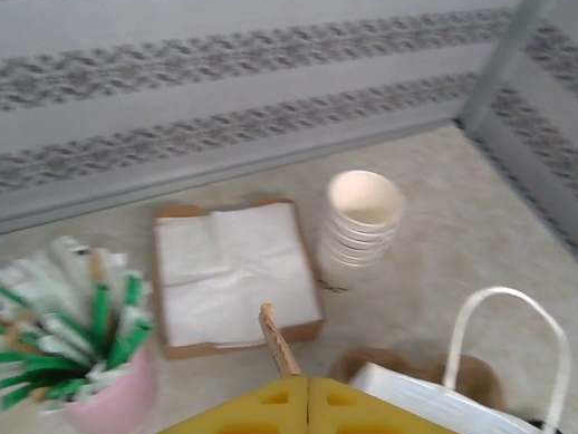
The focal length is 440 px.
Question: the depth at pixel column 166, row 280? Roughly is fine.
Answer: The camera is 23 inches from pixel column 166, row 280.

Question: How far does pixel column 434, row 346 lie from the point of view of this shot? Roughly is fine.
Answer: Roughly 24 inches from the viewpoint.

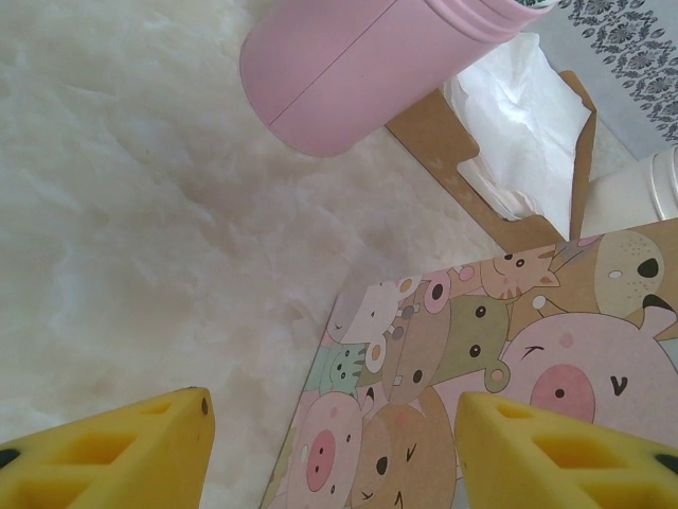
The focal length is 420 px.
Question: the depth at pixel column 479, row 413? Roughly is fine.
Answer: The camera is 3 inches from pixel column 479, row 413.

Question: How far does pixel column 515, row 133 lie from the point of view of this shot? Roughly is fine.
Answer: Roughly 15 inches from the viewpoint.

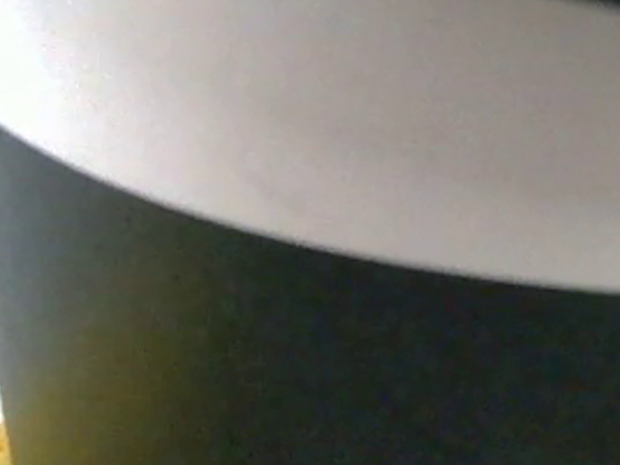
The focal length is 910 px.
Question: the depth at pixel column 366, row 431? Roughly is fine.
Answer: The camera is 2 inches from pixel column 366, row 431.

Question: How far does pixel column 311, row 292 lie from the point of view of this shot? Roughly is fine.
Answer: Roughly 2 inches from the viewpoint.

